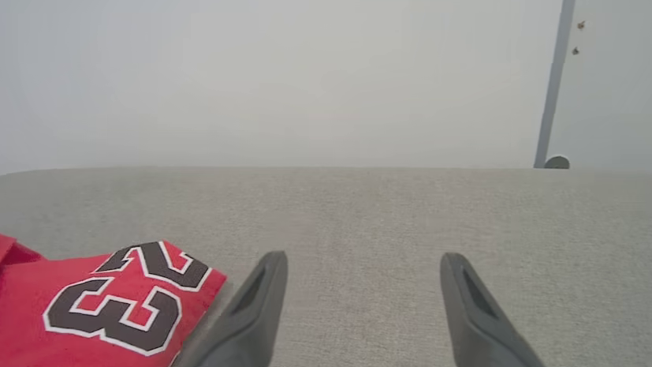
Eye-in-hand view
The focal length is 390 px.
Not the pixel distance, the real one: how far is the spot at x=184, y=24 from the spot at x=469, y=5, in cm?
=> 43.6 centimetres.
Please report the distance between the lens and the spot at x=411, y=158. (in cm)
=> 67.5 centimetres.
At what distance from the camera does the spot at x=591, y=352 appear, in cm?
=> 22.9 centimetres.
